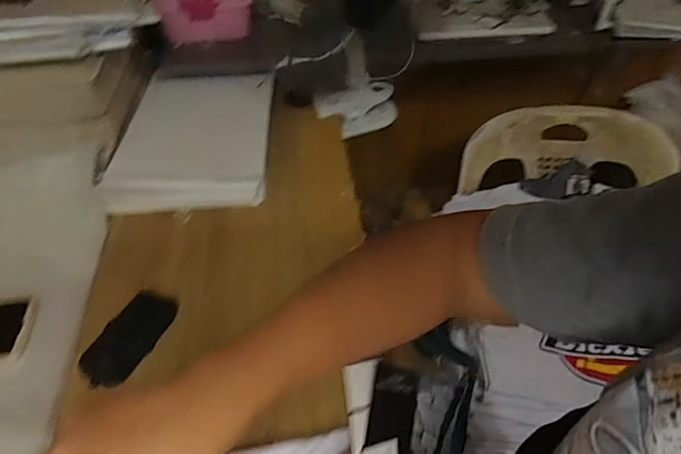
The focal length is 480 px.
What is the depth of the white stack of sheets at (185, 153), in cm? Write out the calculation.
Edges: (98, 186), (266, 186)
True size ≈ 25.5 cm
Apparent size = 266 − 98 = 168 px
Distance = focal length × true size / apparent size = 480 × 25.5 / 168 = 72.9 cm
